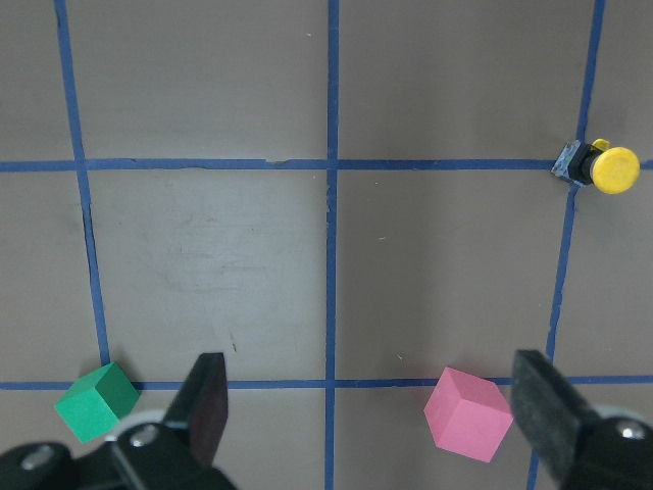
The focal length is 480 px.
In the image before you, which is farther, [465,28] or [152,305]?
[152,305]

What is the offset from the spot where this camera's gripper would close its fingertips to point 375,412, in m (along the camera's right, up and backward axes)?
(0.034, -0.150, -0.372)

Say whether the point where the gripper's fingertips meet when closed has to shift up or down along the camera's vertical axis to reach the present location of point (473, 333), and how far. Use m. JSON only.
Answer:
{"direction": "down", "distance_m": 0.057}

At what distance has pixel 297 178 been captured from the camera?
1.506ft

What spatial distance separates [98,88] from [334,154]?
22.2 centimetres

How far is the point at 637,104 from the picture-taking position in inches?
17.70

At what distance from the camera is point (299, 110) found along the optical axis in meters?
0.443

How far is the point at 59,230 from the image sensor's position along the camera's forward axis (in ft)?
1.529

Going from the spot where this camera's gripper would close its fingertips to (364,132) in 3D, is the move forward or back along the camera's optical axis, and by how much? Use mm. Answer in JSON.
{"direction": "forward", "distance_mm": 290}

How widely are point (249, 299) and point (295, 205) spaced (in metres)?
0.109

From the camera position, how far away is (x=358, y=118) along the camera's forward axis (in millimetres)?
446

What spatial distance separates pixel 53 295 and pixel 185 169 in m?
0.191

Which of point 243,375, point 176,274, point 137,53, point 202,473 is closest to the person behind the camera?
point 202,473

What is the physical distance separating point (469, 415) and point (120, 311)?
1.199 ft

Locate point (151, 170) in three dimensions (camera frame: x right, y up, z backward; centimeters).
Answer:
(-17.4, 6.9, -45.3)

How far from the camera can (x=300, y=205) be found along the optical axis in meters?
0.466

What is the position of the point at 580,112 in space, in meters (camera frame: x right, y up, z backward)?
(0.232, 0.123, -0.450)

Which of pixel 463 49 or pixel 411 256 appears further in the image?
pixel 411 256

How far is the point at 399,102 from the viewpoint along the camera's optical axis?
17.44 inches

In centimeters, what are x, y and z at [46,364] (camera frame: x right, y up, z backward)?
(-30.6, -12.9, -50.4)

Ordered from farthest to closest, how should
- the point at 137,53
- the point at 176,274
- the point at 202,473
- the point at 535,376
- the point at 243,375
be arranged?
the point at 243,375
the point at 176,274
the point at 137,53
the point at 535,376
the point at 202,473

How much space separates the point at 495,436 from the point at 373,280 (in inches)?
7.62

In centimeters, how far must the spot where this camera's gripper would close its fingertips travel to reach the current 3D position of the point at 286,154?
32.4

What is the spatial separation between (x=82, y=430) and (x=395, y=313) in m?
0.331

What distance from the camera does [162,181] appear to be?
1.497ft

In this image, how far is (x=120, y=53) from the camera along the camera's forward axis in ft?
1.394

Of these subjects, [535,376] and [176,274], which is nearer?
[535,376]
